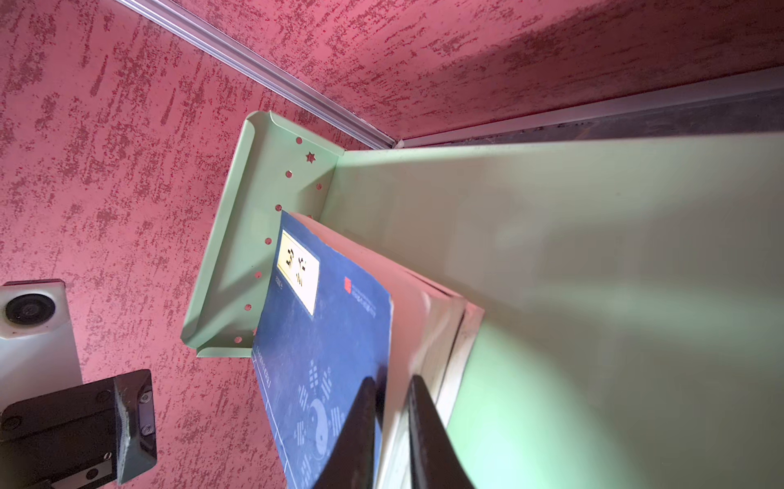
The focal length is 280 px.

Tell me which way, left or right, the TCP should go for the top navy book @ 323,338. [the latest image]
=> left
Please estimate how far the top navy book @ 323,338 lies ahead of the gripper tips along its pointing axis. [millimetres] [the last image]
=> approximately 42 mm
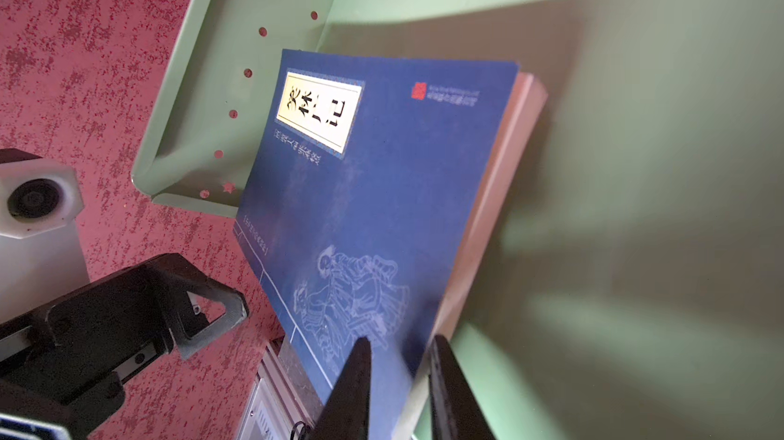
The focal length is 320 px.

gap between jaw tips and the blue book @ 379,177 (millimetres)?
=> approximately 58 mm
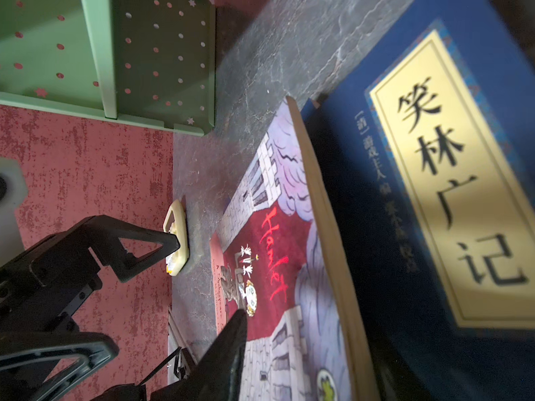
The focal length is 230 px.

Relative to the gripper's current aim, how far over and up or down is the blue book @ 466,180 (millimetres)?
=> 55 mm right, 60 mm up
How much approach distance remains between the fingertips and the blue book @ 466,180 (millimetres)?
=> approximately 6 mm
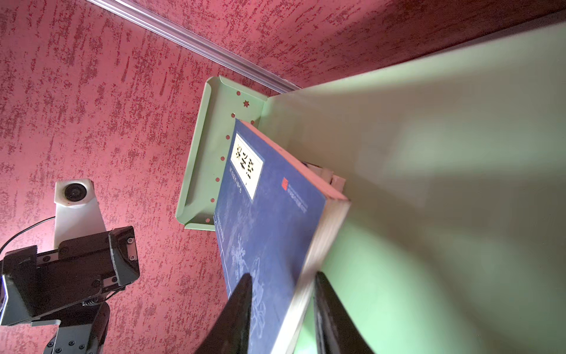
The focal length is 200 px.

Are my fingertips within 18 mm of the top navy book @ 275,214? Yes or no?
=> no
